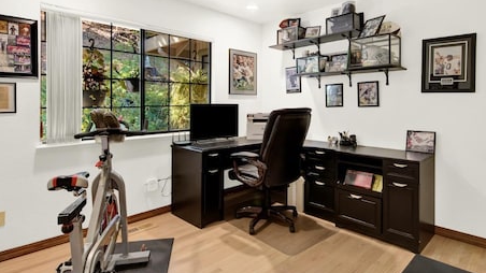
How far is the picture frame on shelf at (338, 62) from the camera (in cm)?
359.6
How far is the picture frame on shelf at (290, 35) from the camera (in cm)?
389.1
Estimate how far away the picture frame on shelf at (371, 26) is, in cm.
327.0
